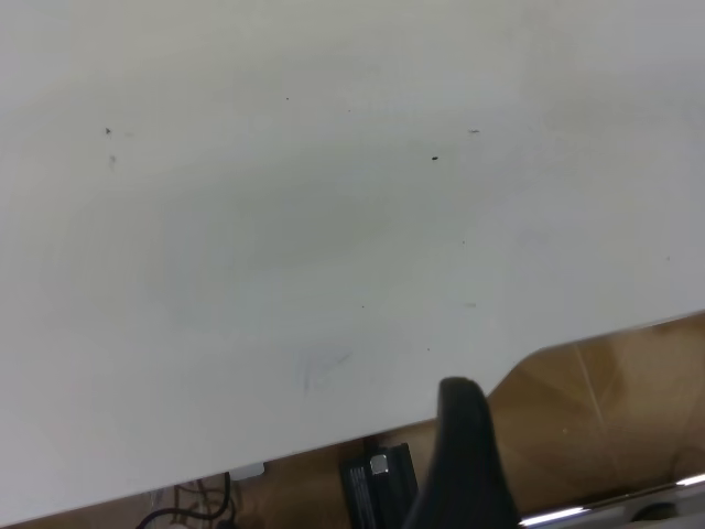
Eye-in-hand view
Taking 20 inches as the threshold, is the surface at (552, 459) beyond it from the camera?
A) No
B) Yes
B

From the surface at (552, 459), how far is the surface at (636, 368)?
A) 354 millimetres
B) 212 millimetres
B

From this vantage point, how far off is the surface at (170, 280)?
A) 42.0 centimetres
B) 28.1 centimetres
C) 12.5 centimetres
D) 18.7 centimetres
A

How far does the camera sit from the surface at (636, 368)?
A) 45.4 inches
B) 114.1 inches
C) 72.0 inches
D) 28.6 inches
A

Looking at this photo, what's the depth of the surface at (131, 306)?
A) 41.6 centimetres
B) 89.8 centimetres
A

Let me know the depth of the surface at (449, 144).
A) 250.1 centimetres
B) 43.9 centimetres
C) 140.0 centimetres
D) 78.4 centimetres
B

